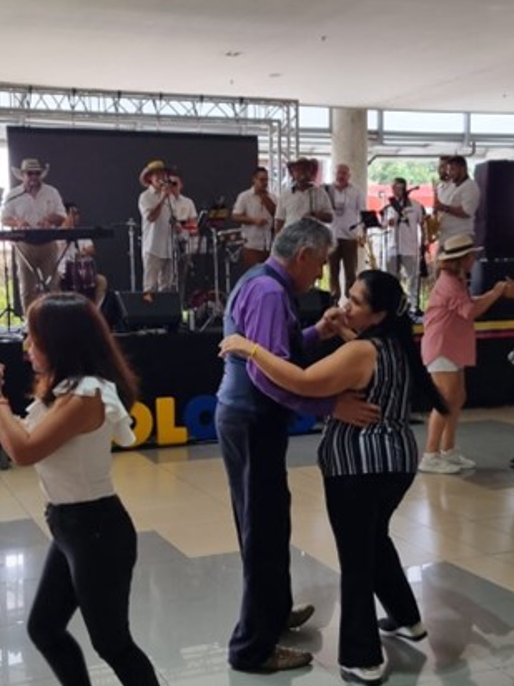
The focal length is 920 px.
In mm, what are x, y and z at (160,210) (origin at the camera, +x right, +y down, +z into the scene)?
(-989, -1347, 9357)

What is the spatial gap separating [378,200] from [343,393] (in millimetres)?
13729

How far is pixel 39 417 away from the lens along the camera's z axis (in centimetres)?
230

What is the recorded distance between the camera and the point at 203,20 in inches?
351

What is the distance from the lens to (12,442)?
2174 mm

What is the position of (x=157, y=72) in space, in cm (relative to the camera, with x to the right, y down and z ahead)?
(-122, -329, 1120)

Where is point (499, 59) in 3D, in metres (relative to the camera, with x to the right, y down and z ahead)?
(2.86, -3.34, 11.02)

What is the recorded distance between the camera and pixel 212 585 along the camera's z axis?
3989 millimetres

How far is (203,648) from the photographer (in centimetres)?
333

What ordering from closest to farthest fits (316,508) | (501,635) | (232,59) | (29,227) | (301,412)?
(301,412), (501,635), (316,508), (29,227), (232,59)

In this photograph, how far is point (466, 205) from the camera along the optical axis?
9.60m

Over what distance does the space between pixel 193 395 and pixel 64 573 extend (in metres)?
4.91

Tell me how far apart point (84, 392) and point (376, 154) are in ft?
44.9

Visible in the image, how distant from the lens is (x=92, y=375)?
2.27 m

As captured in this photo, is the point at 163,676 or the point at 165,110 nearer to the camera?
the point at 163,676

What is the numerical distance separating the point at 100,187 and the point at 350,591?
9799 millimetres

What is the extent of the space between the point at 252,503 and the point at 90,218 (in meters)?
9.47

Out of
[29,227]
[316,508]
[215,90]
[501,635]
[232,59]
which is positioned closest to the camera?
[501,635]

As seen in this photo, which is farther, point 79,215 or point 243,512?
point 79,215

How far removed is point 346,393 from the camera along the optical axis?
9.38 ft

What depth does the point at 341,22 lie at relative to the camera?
9117 millimetres

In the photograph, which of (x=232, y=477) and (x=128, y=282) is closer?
(x=232, y=477)

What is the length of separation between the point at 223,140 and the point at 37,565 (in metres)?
9.38
